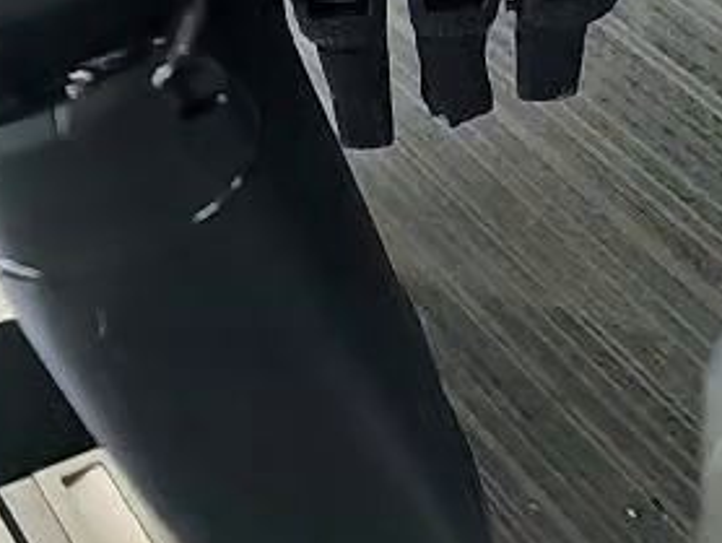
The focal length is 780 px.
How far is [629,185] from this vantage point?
2.172 feet

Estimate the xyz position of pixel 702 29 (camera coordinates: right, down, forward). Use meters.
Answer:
(0.272, -0.194, 0.619)

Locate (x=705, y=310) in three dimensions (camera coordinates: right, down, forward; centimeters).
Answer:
(27.6, 2.9, 64.4)

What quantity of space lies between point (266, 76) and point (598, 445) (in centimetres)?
69.7

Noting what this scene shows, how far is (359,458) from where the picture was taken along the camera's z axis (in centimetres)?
8.7

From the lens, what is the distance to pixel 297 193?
0.241 feet

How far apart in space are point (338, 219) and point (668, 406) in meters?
0.654

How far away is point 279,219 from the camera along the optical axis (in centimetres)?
7.2

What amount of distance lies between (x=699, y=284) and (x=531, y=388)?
7.03 inches

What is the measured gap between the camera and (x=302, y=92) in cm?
7.5

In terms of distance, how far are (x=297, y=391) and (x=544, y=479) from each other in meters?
0.712

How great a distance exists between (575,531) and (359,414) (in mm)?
714

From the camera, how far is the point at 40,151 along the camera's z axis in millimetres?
62

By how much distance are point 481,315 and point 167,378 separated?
69.0 cm

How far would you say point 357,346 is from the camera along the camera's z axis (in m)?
0.082

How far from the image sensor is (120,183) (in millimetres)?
66

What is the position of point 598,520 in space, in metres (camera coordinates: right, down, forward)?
(0.210, 0.219, 0.722)

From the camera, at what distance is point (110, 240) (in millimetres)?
68
